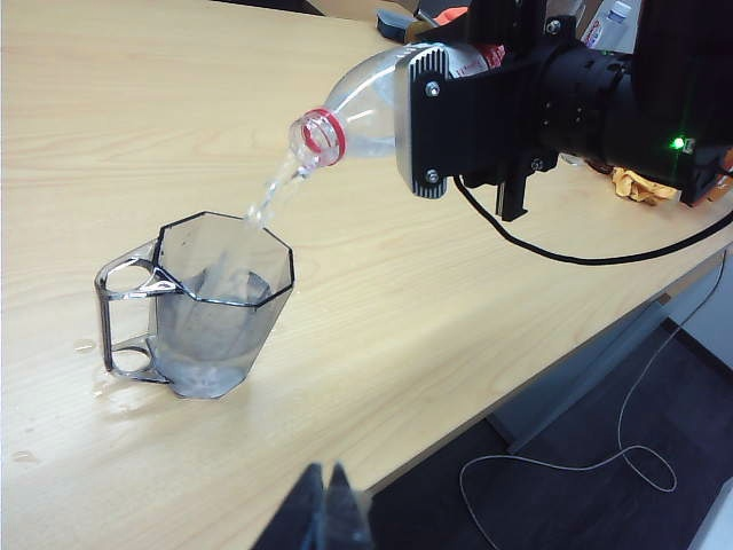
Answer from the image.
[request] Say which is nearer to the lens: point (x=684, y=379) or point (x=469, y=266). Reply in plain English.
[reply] Of point (x=684, y=379) and point (x=469, y=266), the lower depth value goes to point (x=469, y=266).
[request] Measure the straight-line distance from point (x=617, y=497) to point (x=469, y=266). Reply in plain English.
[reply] The 3D distance between point (x=617, y=497) and point (x=469, y=266) comes to 126.0 centimeters.
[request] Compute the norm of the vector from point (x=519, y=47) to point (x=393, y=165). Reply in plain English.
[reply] The 3D distance between point (x=519, y=47) and point (x=393, y=165) comes to 39.1 centimeters.
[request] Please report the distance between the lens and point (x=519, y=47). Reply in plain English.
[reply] The estimated depth of point (x=519, y=47) from the camera is 30.0 centimeters.
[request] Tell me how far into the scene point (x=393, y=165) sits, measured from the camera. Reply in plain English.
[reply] The camera sees point (x=393, y=165) at a depth of 68.6 centimeters.
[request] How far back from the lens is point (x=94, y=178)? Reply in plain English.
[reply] The depth of point (x=94, y=178) is 46.1 centimeters.
